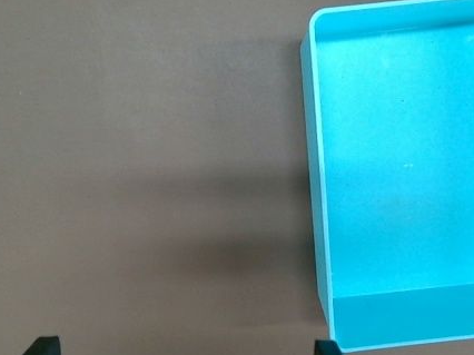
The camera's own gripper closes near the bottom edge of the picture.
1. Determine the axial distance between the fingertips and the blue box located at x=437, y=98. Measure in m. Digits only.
0.319
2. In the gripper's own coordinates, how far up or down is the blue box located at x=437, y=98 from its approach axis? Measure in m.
0.128 up
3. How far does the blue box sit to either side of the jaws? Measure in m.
0.252 to the right
